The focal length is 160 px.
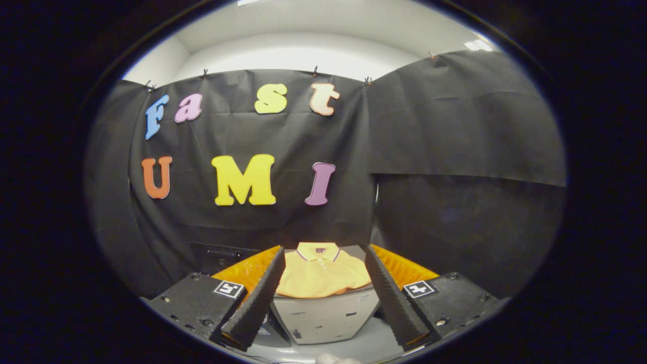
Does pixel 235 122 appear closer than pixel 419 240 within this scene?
No

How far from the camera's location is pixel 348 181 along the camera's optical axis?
3.254 feet

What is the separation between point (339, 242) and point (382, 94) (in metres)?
1.146

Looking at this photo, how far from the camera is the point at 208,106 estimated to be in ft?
2.296

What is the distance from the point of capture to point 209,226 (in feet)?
2.520

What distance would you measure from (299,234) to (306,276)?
1.724ft

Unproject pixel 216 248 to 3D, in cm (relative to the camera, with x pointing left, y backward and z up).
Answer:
(49.6, -53.5, -32.9)

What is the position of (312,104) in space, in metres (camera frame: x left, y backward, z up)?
(0.098, -0.918, 0.578)

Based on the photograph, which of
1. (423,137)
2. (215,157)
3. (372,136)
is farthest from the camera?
(372,136)

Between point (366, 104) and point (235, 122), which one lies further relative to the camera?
point (366, 104)

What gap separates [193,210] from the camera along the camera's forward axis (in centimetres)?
73.1

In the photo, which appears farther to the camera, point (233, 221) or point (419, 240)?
point (233, 221)

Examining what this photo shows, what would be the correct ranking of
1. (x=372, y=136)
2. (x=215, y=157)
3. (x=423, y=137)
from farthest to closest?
(x=372, y=136)
(x=215, y=157)
(x=423, y=137)

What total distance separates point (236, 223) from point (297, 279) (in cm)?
60.3

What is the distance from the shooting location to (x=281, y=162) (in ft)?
2.869

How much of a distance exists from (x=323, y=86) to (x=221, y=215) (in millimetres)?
1160

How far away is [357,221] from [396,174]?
16.22 inches

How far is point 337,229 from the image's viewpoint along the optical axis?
39.62 inches

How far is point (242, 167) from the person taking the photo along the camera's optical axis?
2.667 feet

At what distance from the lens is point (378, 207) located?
0.954m

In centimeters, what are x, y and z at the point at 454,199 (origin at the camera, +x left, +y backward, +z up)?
(-51.1, -50.7, -7.0)

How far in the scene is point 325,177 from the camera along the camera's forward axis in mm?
957

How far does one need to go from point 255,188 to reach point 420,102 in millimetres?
1020
